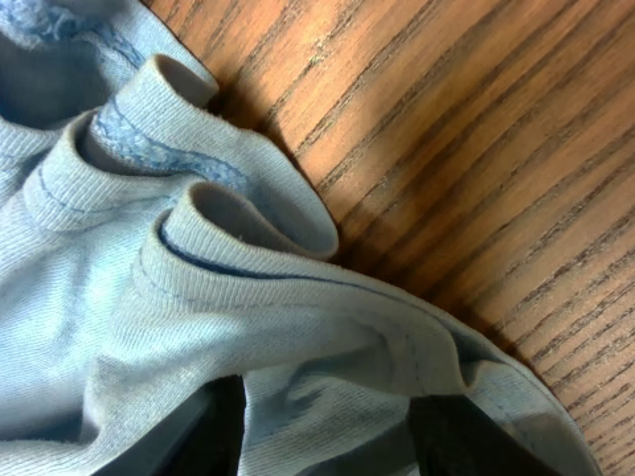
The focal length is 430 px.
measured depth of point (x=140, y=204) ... 8.6 cm
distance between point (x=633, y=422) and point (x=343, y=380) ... 6.1 cm
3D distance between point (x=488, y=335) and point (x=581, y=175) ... 3.6 cm
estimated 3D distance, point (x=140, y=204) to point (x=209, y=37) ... 3.6 cm
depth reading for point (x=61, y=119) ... 9.0 cm
